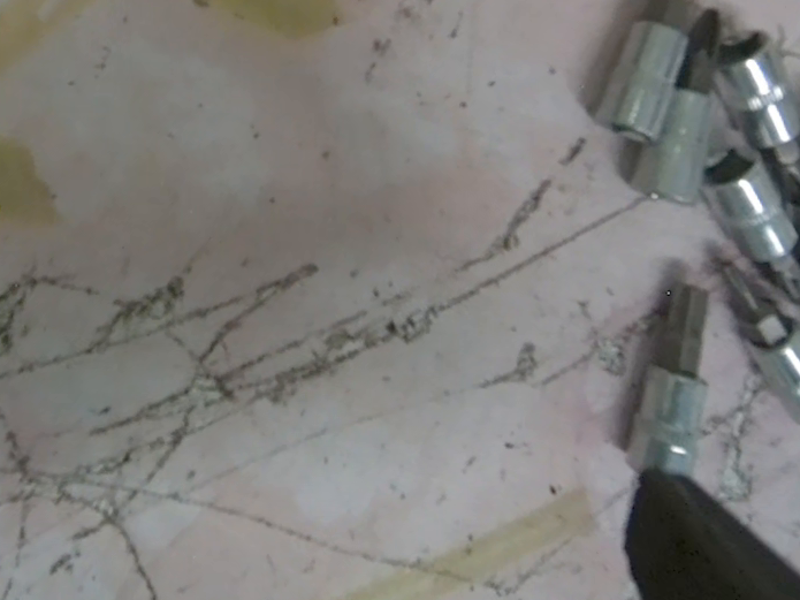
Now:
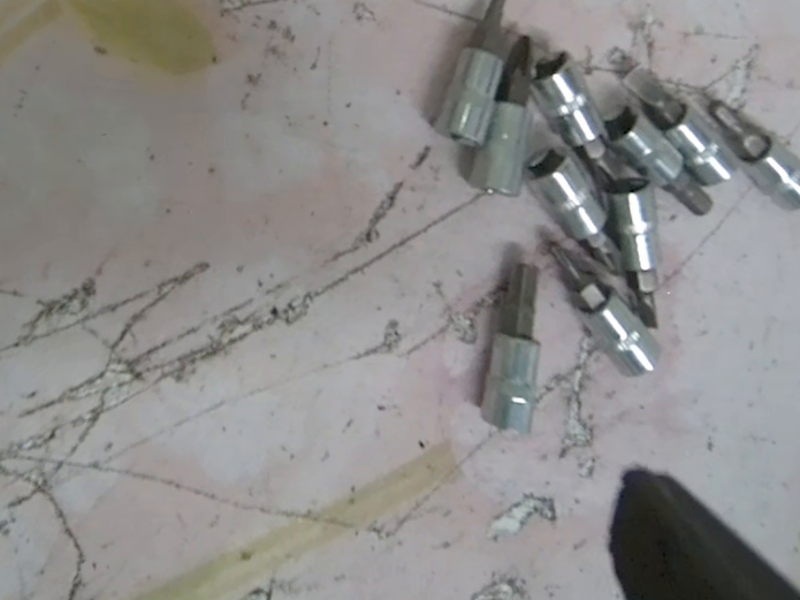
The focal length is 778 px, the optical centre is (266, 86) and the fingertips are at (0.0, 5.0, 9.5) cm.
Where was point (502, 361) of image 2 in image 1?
[658, 401]
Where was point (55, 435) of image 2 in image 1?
[130, 459]
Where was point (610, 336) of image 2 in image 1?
[788, 378]
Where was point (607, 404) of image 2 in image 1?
[770, 454]
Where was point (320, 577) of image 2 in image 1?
out of view
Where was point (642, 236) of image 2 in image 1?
out of view
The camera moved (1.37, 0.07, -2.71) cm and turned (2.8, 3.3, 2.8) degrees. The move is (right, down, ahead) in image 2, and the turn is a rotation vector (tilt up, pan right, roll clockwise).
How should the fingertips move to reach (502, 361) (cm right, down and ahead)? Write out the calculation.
Same point in image 1: (658, 401)
Lens distortion: small
Without the rotation = (658, 401) rotated by (-2.8, -3.3, -2.8) degrees = (626, 418)
Shift in x = 626 - 502 = 124 px
Pixels from centre = 626 - 266 = 360 px
Depth = (focal length * move right - pixels from centre * move ahead) / shift = (778 * 1.37 - 360 * (-2.71)) / 124 = (1065.86 - (-975.6)) / 124 = 2041.46 / 124 = 16.5 cm
Right of the camera ~ 5.0 cm
Down from the camera ~ 5.5 cm
Offset = (right, down, depth) - fingertips = (5.0, 5.5, 16.5) - (0.0, 5.0, 9.5) = (5.0, 0.5, 7.0) cm
Is that point where the fingertips would close? no
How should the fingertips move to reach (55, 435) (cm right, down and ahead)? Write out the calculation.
Same point in image 1: (130, 459)
Lens distortion: small
Without the rotation = (130, 459) rotated by (-2.8, -3.3, -2.8) degrees = (99, 519)
Shift in y = 519 - 435 = 84 px
Pixels from centre = 519 - 86 = 433 px
Depth = (focal length * move down - pixels from centre * move ahead) / shift = (778 * 0.07 - 433 * (-2.71)) / 84 = (54.46 - (-1173.43)) / 84 = 1227.89 / 84 = 14.6 cm
Right of the camera ~ -3.9 cm
Down from the camera ~ 6.1 cm
Offset = (right, down, depth) - fingertips = (-3.9, 6.1, 14.6) - (0.0, 5.0, 9.5) = (-3.9, 1.1, 5.1) cm
Is that point where the fingertips would close? no
